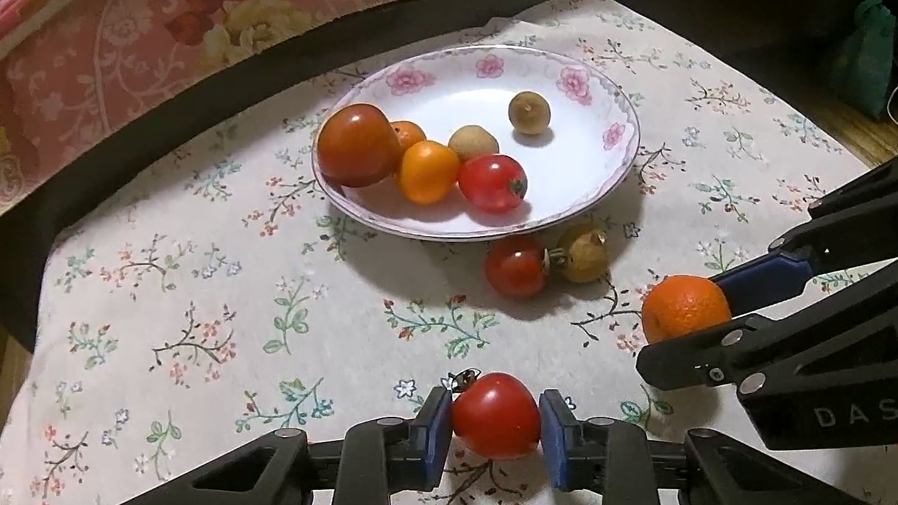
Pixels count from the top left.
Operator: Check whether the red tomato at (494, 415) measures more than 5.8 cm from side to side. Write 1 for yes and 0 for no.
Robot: 0
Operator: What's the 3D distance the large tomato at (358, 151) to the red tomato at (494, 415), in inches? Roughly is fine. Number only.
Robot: 6
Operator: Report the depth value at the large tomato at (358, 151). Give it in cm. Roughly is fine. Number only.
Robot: 21
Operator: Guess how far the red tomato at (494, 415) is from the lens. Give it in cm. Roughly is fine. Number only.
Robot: 14
